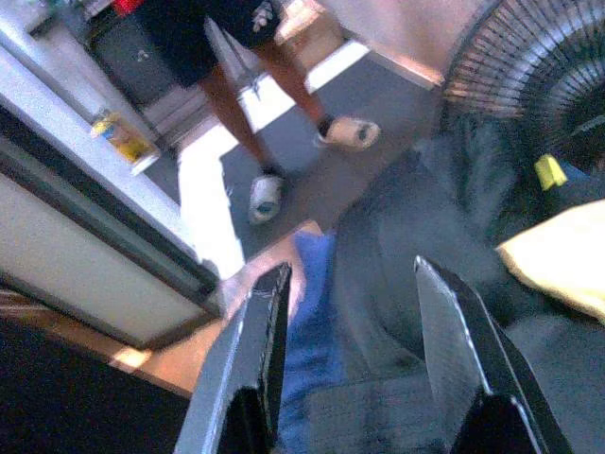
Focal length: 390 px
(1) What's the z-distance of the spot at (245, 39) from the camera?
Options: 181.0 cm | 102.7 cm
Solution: 102.7 cm
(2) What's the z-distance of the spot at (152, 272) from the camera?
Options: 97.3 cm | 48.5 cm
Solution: 97.3 cm
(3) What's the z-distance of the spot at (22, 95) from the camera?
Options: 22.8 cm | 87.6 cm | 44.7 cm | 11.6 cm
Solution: 87.6 cm
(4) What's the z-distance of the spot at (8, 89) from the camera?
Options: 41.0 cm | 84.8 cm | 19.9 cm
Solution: 84.8 cm
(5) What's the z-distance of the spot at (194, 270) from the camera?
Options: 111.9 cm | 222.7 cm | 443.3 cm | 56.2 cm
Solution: 111.9 cm
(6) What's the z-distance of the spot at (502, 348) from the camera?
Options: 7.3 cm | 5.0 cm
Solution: 7.3 cm
